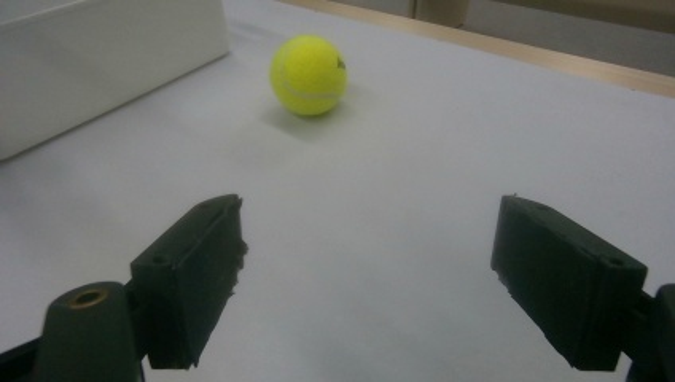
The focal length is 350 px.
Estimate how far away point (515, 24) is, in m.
2.070
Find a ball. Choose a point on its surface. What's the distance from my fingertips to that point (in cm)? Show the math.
Where the fingertips would meet: pixel (364, 211), depth: about 11.2 cm
Ball: pixel (309, 75), depth: about 27.4 cm
Forward = object depth - fingertip depth = 27.4 - 11.2 = 16.2 cm
Right of the fingertips: about -3.0 cm
Down from the fingertips: about -9.8 cm
Straight-line distance = sqrt(forward^2 + right^2 + down^2) = sqrt(16.2^2 + (-3.0)^2 + (-9.8)^2) = 19.2 cm
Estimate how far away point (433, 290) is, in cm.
19.6
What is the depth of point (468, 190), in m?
0.248
